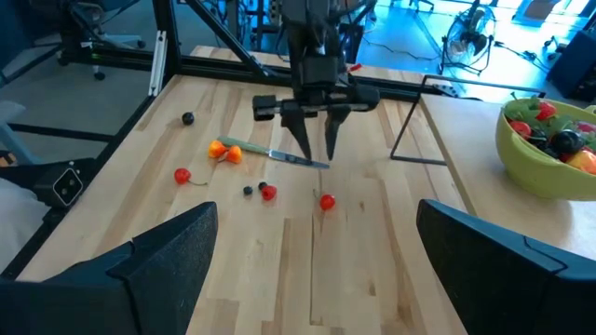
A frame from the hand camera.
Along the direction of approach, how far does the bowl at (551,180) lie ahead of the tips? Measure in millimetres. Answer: 181
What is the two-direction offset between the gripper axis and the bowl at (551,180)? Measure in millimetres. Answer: right by 245, down by 62
